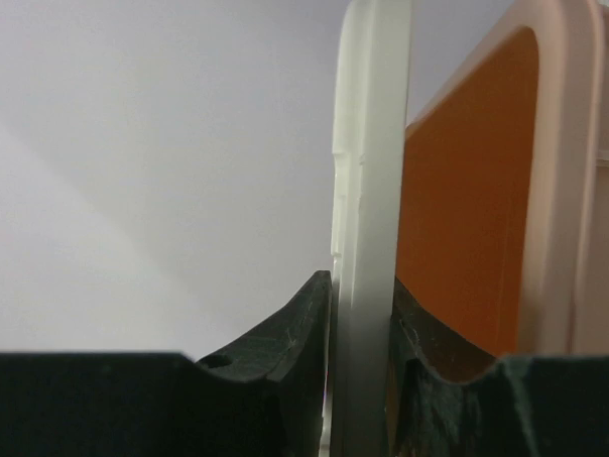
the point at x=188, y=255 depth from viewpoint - 62 cm
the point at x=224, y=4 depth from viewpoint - 44 cm
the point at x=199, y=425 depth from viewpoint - 4 cm
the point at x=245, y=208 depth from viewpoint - 57 cm
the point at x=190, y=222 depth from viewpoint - 59 cm
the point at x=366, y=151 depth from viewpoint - 10 cm
